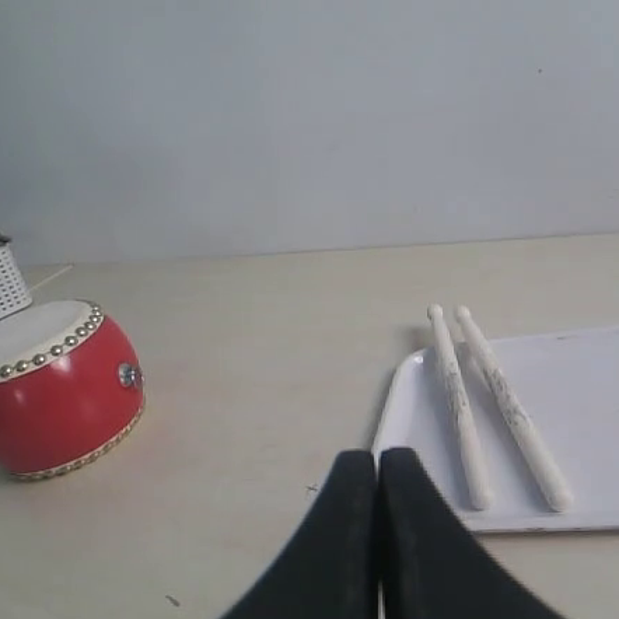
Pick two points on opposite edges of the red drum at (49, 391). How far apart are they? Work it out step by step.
Real size ≈ 13.8 cm
Endpoints: (12, 316), (86, 464)
Size in pixels = √((86 - 12)² + (464 - 316)²) = 165 px
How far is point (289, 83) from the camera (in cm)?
72.8
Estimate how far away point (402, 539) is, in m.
0.087
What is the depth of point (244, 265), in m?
0.858
